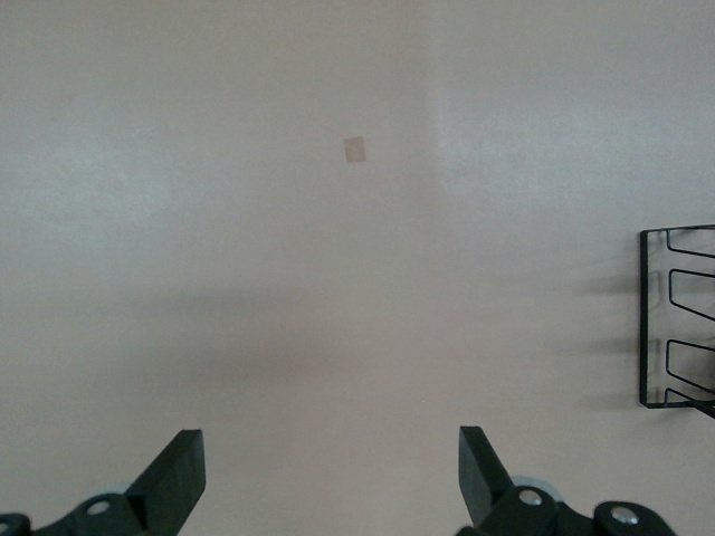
Checking: how far is the surface at column 654, row 434 from my camera right now (mm)? 556
I need to know: is the surface at column 265, row 128 over 330 millimetres from the camera? (yes/no) Yes.
The surface at column 590, row 319 — depth (mm)? 542
depth of the surface at column 536, row 206
Report lengths in mm. 529
Range to the surface at column 585, row 183 (mm)? 523
Estimate depth: the surface at column 156, row 137. Report lengths in mm. 539
Is distance camera to the surface at column 383, row 243 smaller than 270 millimetres? (yes/no) No.
